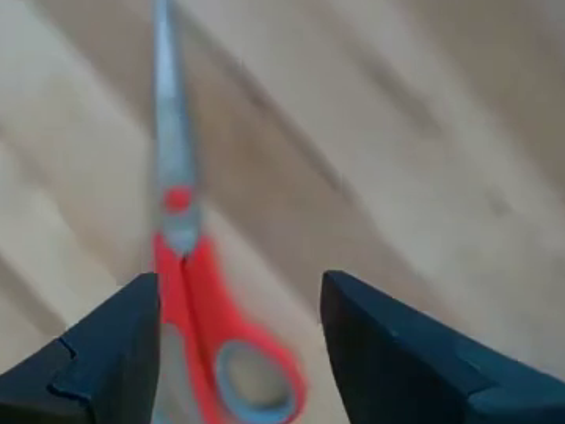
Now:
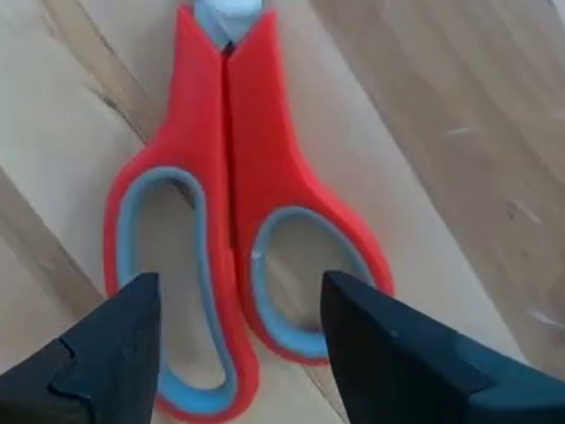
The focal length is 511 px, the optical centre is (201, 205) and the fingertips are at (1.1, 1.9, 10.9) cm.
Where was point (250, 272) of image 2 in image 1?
[215, 378]
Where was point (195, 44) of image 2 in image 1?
[166, 255]
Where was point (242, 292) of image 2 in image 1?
[212, 389]
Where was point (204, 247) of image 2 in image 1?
[185, 369]
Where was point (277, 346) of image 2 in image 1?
[241, 421]
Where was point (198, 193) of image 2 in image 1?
[176, 333]
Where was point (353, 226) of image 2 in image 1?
[277, 353]
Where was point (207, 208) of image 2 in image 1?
[183, 340]
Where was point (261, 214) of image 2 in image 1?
[218, 343]
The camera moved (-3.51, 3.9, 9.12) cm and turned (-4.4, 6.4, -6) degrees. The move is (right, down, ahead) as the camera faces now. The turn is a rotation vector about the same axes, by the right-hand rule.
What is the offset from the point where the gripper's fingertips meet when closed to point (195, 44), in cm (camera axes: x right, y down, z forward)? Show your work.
Match in image 1: (166, 255)
Lens distortion: small
With the camera's turn undone = (166, 255) rotated by (4.4, -6.4, 6) degrees = (105, 209)
Parallax in y = 209 − 44 = 165 px
Pixels from centre = 209 − 205 = 4 px
Depth = (focal length × move down − pixels from centre × move ahead) / parallax = (511 × 3.9 − 4 × 9.12) / 165 = (1992.9 − 36.48) / 165 = 1956.42 / 165 = 11.9 cm
Right of the camera = (x − centre x) × depth / focal length = (195 − 201) × 11.9 / 511 = -0.1 cm
Down from the camera = (y − centre y) × depth / focal length = (44 − 205) × 11.9 / 511 = -3.7 cm
From the fingertips = (right, down, depth) − fingertips = (-0.1, -3.7, 11.9) − (1.1, 1.9, 10.9) = (-1.2, -5.6, 1.0) cm
Would closing now pinch that exact spot? no
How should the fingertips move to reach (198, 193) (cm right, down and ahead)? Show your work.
Match in image 1: (176, 333)
Lens distortion: small
With the camera's turn undone = (176, 333) rotated by (4.4, -6.4, 6) degrees = (108, 287)
Parallax in y = 287 − 193 = 94 px
Pixels from centre = 287 − 205 = 82 px
Depth = (focal length × move down − pixels from centre × move ahead) / parallax = (511 × 3.9 − 82 × 9.12) / 94 = (1992.9 − 747.84) / 94 = 1245.06 / 94 = 13.2 cm
Right of the camera = (x − centre x) × depth / focal length = (198 − 201) × 13.2 / 511 = -0.1 cm
Down from the camera = (y − centre y) × depth / focal length = (193 − 205) × 13.2 / 511 = -0.3 cm
From the fingertips = (right, down, depth) − fingertips = (-0.1, -0.3, 13.2) − (1.1, 1.9, 10.9) = (-1.2, -2.2, 2.3) cm
Would closing now pinch that exact spot? no
